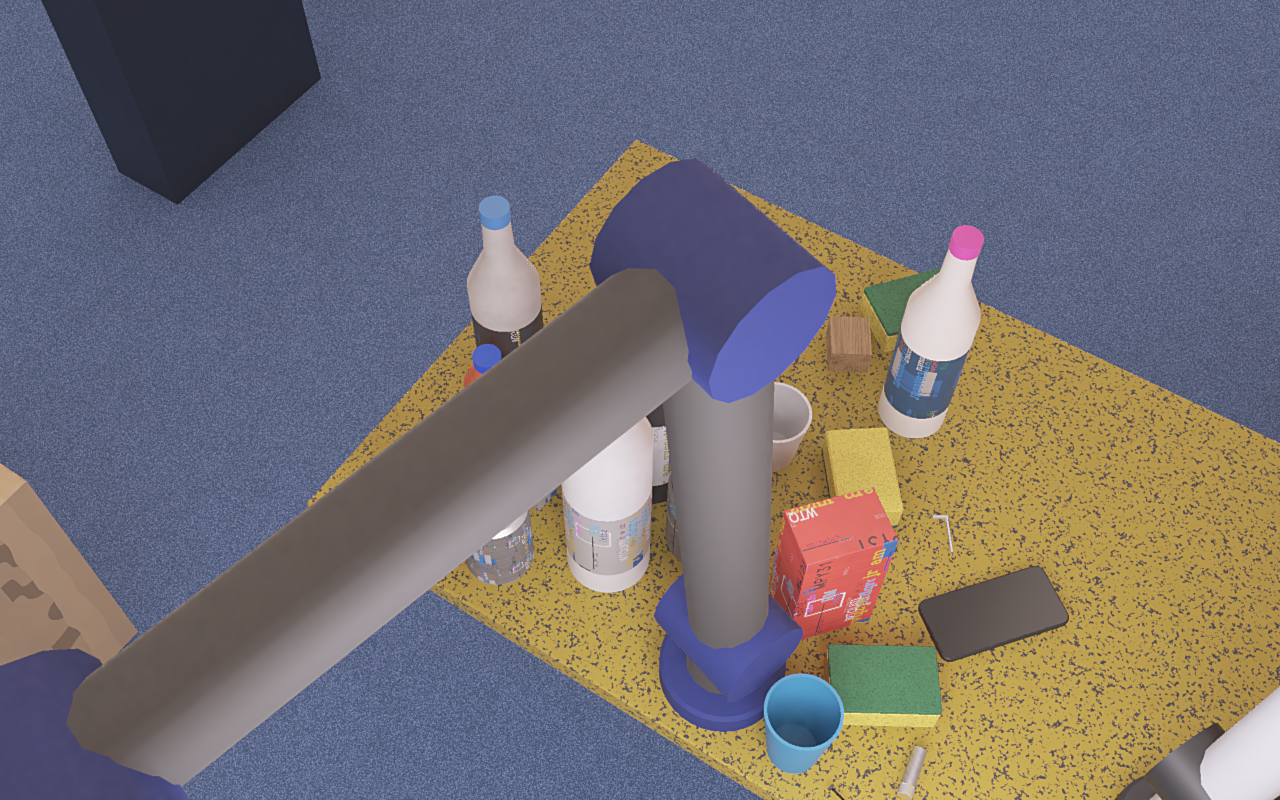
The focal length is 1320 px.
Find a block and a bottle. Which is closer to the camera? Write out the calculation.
Block: at (848, 344), depth ≈ 152.4 cm
Bottle: at (933, 342), depth ≈ 134.8 cm
Compare the depths: 134.8 < 152.4
Answer: bottle
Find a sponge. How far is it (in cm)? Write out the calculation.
Location: (885, 684)
Endpoints: (830, 684), (939, 687)
Span in pixels = √((939 - 830)² + (687 - 684)²) = 109 px
Actual span ≈ 10.6 cm
Depth = focal length · actual span / span in pixels = 1320 · 10.6 / 109 = 128.4 cm
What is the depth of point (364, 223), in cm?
261.6
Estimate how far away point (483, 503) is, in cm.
68.6
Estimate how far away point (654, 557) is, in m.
1.407
